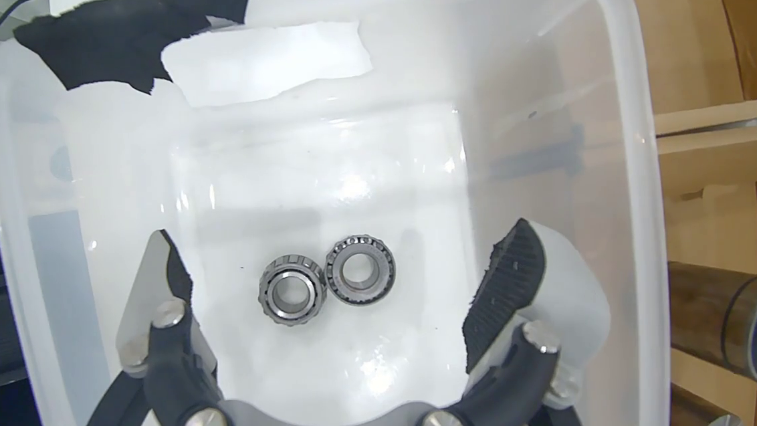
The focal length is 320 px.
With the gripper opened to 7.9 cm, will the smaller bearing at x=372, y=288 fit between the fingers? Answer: yep
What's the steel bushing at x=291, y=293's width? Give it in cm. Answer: 3.4 cm
